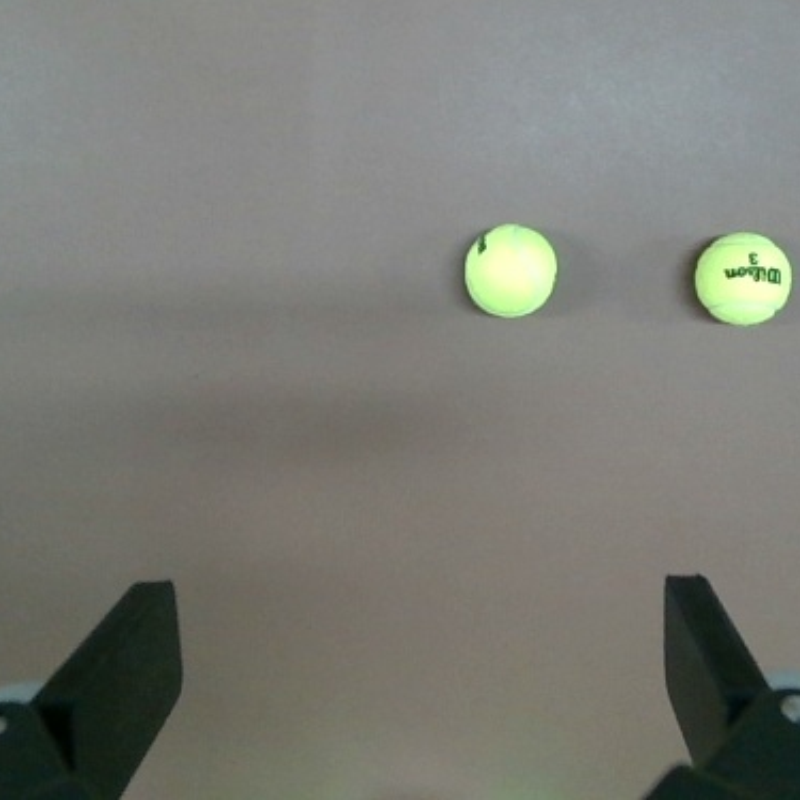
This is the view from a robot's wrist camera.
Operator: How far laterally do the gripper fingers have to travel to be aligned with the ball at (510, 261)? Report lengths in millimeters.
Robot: 39 mm to the right
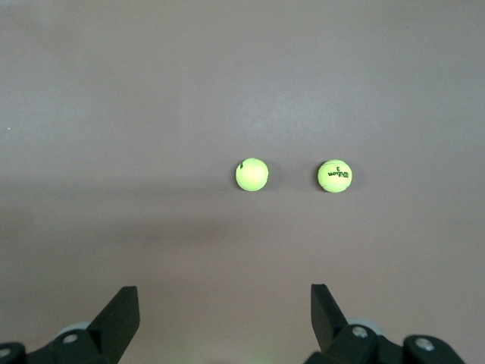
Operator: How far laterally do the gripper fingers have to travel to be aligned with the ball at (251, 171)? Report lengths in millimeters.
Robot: 30 mm to the right
